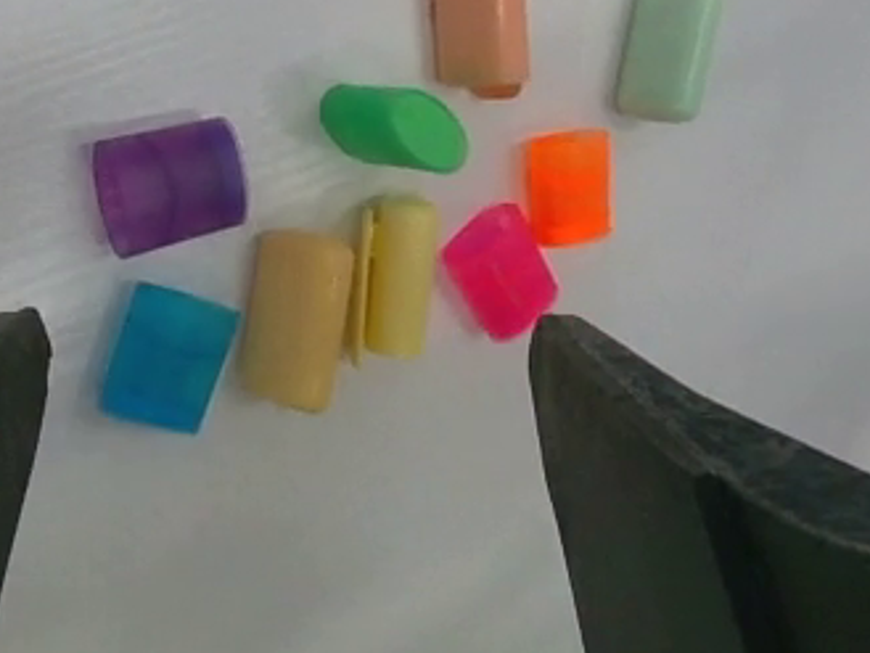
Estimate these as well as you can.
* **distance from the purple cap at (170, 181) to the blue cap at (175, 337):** 1.4 in
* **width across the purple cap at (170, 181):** 1.3 in
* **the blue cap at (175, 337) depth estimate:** 9.0 in
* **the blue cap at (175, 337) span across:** 0.9 in
